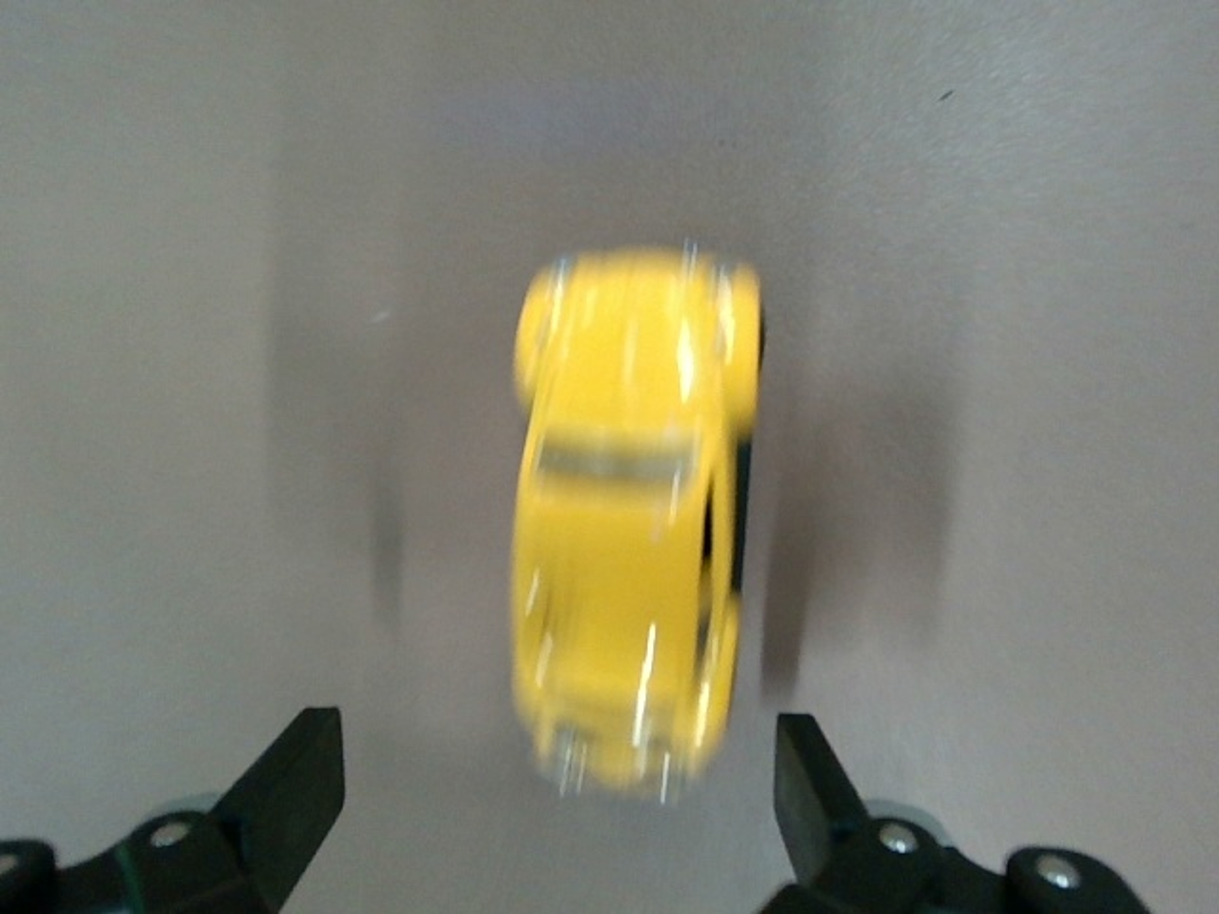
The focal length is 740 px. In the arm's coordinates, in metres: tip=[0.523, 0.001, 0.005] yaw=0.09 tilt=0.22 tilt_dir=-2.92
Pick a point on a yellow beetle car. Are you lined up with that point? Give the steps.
Yellow beetle car: at (637, 341)
Going straight down, the gripper lands at: (575, 710)
Error right in the picture ≈ 0.022 m
Error up in the picture ≈ 0.083 m
Picture right, in the arm's axes = (cos(yaw), sin(yaw)) = (cos(0.09), sin(0.09)) = (0.996, 0.090)
Picture up, in the arm's axes = (-sin(yaw), cos(yaw)) = (-0.090, 0.996)
Move = error right · picture right + error up · picture up = 0.022 · (0.996, 0.090) + 0.083 · (-0.090, 0.996) = (0.014, 0.085) m
Goal = tip + move = (0.523, 0.001) + (0.014, 0.085) = (0.537, 0.086) m
Length of the move = √(0.014² + 0.085²) = 0.086 m
Lined up (within 0.02 m)? 0.086 ≥ 0.02, so no
